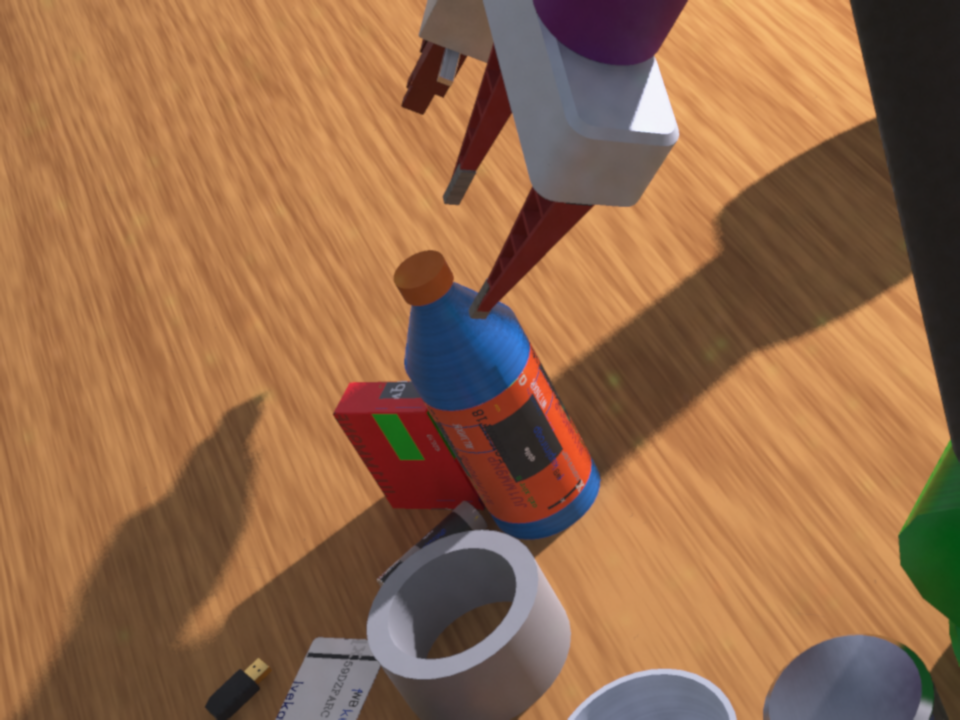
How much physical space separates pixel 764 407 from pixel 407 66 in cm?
57.5

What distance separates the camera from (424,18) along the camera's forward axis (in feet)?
3.757

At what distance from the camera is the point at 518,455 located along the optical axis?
106.8cm

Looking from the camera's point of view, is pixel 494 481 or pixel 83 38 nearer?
pixel 494 481

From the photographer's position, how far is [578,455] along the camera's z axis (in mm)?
1099

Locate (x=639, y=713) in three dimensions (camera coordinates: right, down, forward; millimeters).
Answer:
(76, 170, 915)

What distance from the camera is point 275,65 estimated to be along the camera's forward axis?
1664mm

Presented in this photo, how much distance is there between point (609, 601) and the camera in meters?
1.054

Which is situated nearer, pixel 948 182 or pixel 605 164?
pixel 948 182

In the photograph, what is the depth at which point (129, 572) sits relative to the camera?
124.1 cm

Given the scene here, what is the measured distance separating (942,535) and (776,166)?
507 mm

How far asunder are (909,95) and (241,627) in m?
0.637

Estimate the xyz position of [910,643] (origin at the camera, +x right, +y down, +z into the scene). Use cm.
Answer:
(21.5, 14.1, 95.2)

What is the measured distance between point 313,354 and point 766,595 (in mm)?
438

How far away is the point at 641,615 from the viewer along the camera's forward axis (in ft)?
3.402

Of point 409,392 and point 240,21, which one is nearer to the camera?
point 409,392

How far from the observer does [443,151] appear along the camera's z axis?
1.454 m

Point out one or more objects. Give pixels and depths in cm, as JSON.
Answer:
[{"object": "box", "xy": [403, 447], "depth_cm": 112.8}, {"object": "bottle", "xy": [494, 404], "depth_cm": 104.3}]
